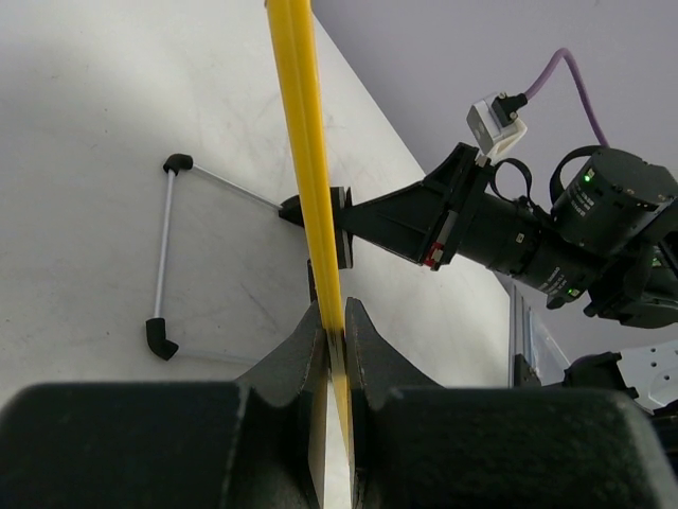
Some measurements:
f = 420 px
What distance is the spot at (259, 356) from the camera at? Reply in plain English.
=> 0.295 meters, roughly.
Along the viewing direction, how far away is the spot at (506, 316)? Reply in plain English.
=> About 0.750 meters from the camera.
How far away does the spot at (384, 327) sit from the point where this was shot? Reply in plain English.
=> The camera is 0.421 meters from the spot at (384, 327).
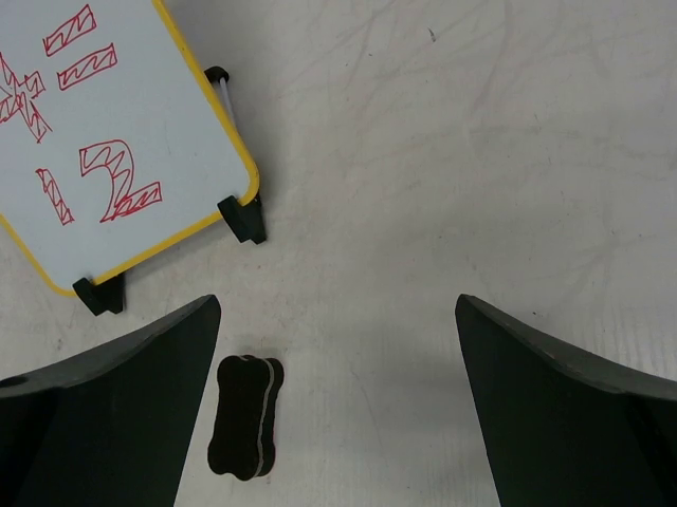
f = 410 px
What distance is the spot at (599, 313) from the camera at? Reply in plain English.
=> 0.211 meters, roughly.
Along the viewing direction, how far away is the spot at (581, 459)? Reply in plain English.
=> About 0.075 meters from the camera.
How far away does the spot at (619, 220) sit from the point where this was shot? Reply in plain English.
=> The camera is 0.218 meters from the spot at (619, 220).
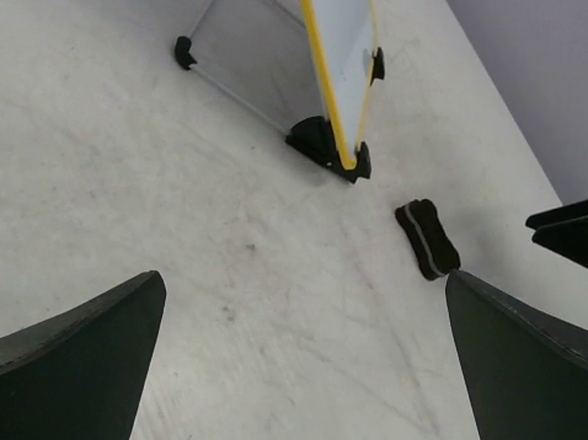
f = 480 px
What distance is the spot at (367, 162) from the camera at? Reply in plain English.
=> 0.379 meters, roughly.
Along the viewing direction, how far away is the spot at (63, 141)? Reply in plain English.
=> About 0.265 meters from the camera.
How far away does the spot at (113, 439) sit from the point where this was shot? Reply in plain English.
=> The camera is 0.114 meters from the spot at (113, 439).
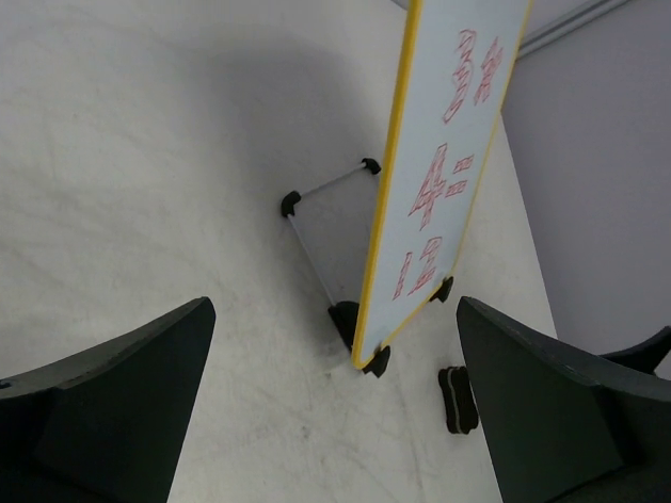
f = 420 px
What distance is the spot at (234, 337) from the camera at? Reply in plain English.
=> 0.294 meters, roughly.
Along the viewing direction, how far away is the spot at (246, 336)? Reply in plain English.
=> About 0.303 meters from the camera.
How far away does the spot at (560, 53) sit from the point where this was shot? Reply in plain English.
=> The camera is 0.811 meters from the spot at (560, 53).
